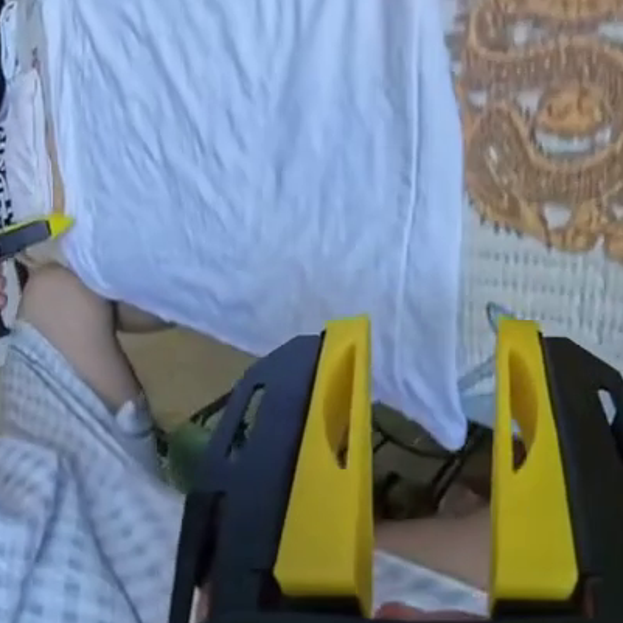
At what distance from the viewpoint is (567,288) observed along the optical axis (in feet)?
0.513

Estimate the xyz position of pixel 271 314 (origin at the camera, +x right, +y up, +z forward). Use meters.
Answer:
(-0.027, -0.002, 0.296)

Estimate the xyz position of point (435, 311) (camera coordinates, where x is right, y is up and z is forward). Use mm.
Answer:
(59, 0, 205)

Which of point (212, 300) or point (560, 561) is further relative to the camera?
point (212, 300)

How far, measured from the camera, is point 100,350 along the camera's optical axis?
20.89 inches

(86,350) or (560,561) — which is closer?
(560,561)

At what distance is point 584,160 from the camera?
138 mm

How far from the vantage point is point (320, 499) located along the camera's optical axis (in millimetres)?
72

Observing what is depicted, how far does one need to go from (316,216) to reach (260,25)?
0.117m

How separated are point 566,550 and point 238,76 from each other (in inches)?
10.95

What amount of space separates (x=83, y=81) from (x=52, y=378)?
0.330m

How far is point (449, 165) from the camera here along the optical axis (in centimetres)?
17.8

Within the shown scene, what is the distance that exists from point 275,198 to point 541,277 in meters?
0.158

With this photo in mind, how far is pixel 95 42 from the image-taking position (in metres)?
0.366

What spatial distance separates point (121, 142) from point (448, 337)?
13.09 inches

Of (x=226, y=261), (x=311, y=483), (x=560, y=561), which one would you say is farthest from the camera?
(x=226, y=261)

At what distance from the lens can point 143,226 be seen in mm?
382

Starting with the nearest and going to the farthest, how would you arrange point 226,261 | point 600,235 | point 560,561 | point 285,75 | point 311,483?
1. point 560,561
2. point 311,483
3. point 600,235
4. point 285,75
5. point 226,261

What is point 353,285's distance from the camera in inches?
9.36

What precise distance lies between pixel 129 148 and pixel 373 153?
255 millimetres

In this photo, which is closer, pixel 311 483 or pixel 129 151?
pixel 311 483

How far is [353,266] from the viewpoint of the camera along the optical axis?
0.233 m

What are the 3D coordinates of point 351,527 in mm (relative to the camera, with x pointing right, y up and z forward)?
(5, -35, 66)
